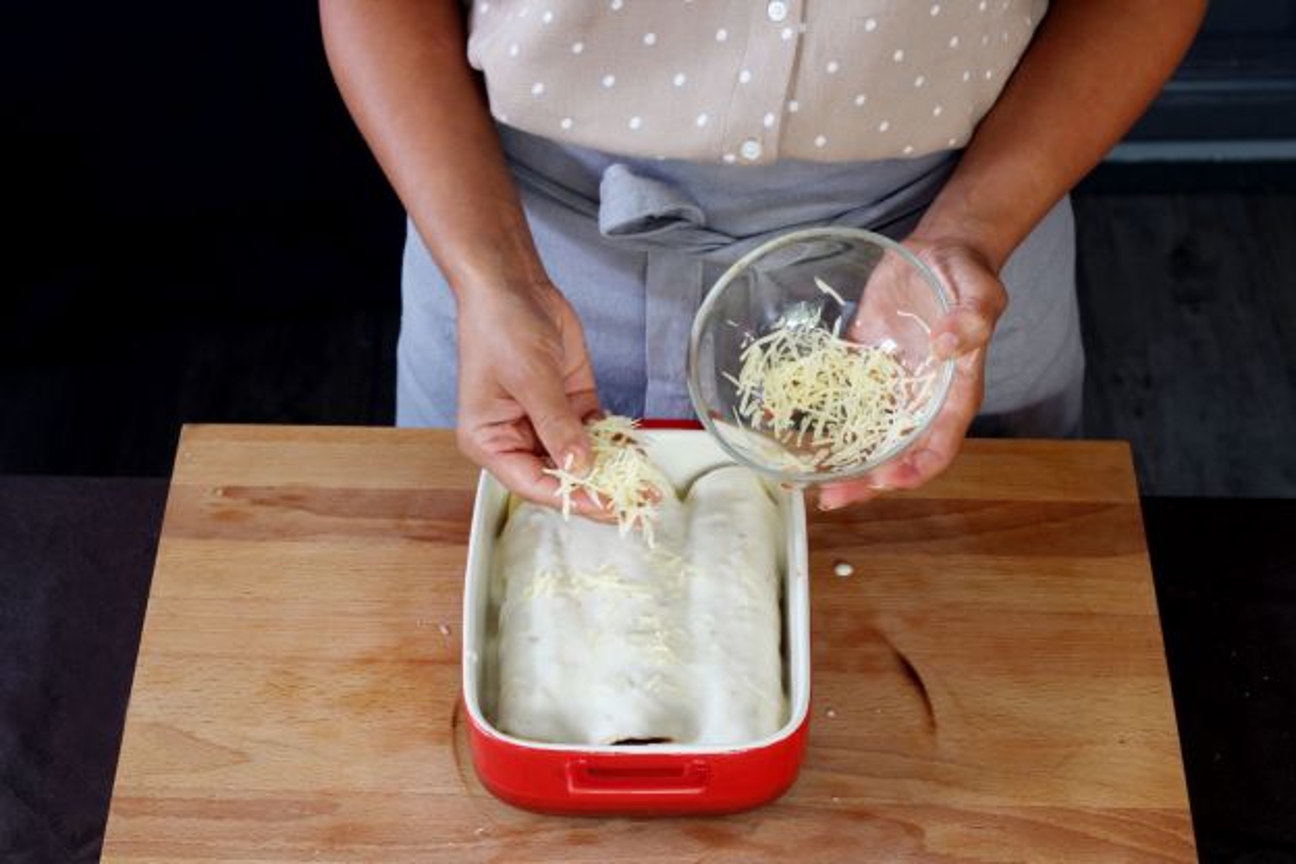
Question: How wide is the red baking dish, so I know how far to open the claw? No need to be exact.
Answer: 18 cm

Question: how far is the gray apron @ <690, 246> from the red baking dish @ <651, 761> in real life
No need to be exact.
Answer: 34 cm

Question: Could a parallel gripper set to 27 cm close around the glass bowl? Answer yes or no.
Answer: Yes

Question: Teleop here, how wide is the pile of shredded cheese @ <829, 393> so I can set the jaws? No need to be exact.
Answer: 9 cm

Question: Which of the gray apron and the red baking dish is at the greater distance from the camera?
Answer: The gray apron

Question: depth from camera for the glass bowl
No need to be exact.
Answer: 130 cm

